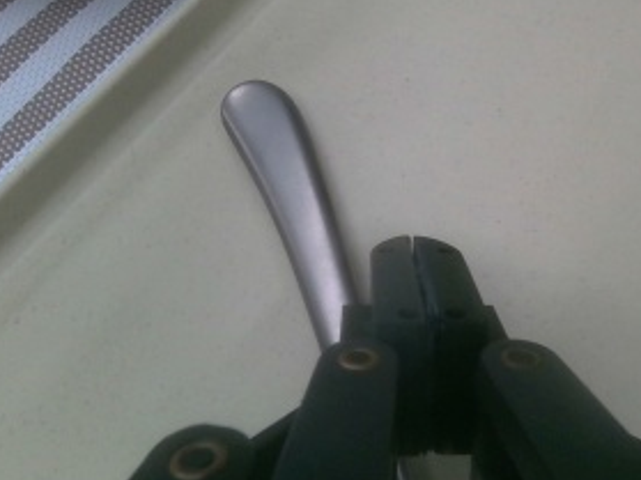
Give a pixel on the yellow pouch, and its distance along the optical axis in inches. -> The camera can't see the yellow pouch from here.
Next, the distance between the point at (83, 476) and the metal cutlery handle near (283, 166). (Unit: inches) Round it. Tell me briefly. -> Best guess: 3 inches.
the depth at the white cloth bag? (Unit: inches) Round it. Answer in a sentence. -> I'd need a view that shows the white cloth bag, and this one doesn't.
Where in the image do you see the beige tray, and how far from the camera (in inches)? -> (621, 145), 5 inches
